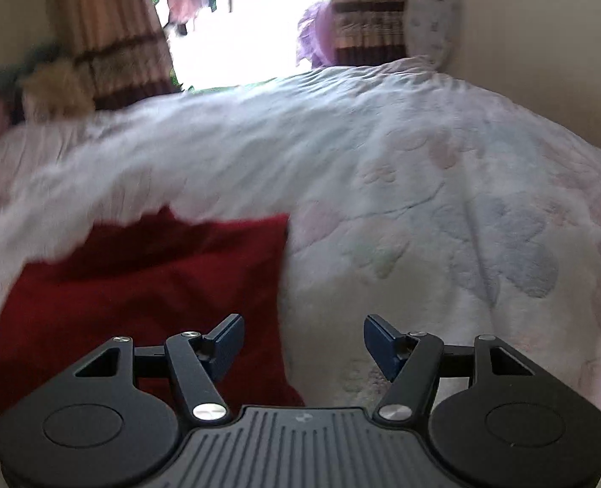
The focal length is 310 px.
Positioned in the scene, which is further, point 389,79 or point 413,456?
point 389,79

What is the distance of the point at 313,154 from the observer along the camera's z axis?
476mm

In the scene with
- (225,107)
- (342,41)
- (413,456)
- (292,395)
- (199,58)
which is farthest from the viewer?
(199,58)

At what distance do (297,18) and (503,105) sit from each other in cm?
208.4

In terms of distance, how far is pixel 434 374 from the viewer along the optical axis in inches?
2.79

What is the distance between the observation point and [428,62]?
1.165 metres

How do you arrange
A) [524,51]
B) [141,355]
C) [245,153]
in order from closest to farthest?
[141,355] → [245,153] → [524,51]

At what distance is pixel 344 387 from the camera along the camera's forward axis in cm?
18.1

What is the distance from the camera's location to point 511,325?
195mm

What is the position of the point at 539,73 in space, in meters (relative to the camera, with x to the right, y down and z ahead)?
(1.106, -0.802, 0.992)

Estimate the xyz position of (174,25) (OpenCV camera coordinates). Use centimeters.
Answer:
(-97.2, -167.9, 186.0)

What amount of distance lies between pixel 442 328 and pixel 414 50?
6.562 feet

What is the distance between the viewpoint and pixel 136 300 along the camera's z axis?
0.249 meters

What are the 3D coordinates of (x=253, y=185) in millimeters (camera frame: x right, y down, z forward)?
(-64, -80, 423)

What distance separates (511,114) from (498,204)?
0.448 meters

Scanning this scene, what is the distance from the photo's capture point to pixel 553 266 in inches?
8.74

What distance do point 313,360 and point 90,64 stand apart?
1.968m

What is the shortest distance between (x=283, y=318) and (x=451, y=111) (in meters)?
0.625

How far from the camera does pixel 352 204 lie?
1.123 feet

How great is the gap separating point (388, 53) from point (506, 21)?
31.43 inches

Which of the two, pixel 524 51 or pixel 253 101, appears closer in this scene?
pixel 253 101

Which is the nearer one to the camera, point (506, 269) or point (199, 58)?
point (506, 269)

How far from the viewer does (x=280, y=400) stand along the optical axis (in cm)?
17.6
